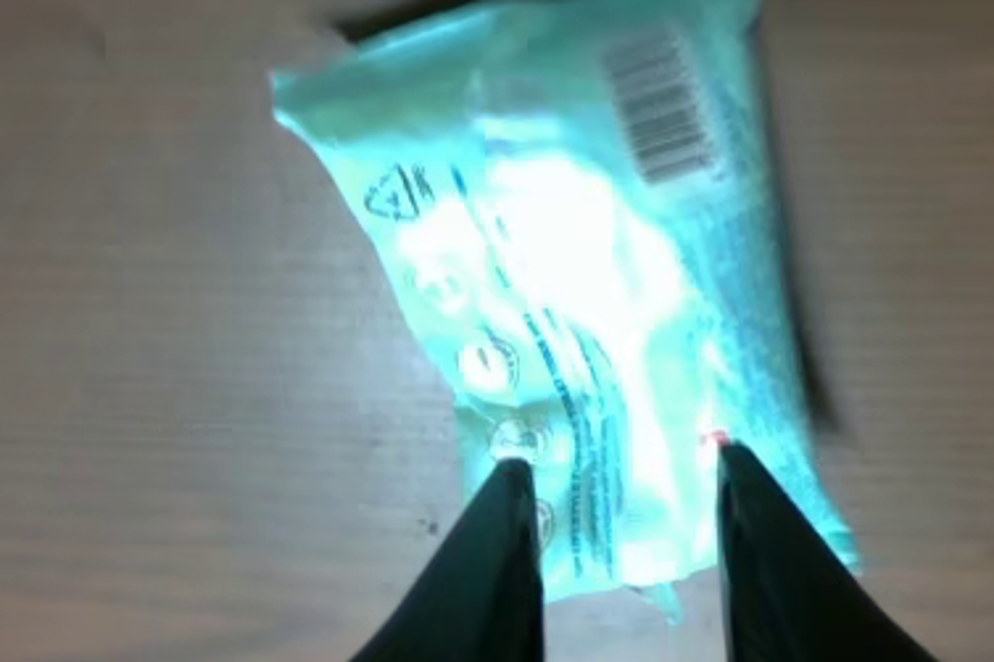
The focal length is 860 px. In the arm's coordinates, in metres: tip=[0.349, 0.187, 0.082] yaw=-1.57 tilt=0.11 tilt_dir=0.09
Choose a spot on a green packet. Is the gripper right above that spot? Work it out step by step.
Green packet: at (533, 133)
Spot straight below the gripper: (608, 296)
Offset right in the image ≈ -0.013 m
Offset up in the image ≈ 0.029 m
Image right, in the arm's axes = (cos(yaw), sin(yaw)) = (cos(-1.57), sin(-1.57)) = (0.001, -1.000)
Image up, in the arm's axes = (-sin(yaw), cos(yaw)) = (1.000, 0.001)
Move = offset right * image right + offset up * image up = -0.013 * (0.001, -1.000) + 0.029 * (1.000, 0.001) = (0.029, 0.013) m
Target = tip + move = (0.349, 0.187) + (0.029, 0.013) = (0.378, 0.200) m
Length of the move = sqrt(0.029^2 + 0.013^2) = 0.032 m
Lined up (within 0.02 m)? 0.032 >= 0.02, so no
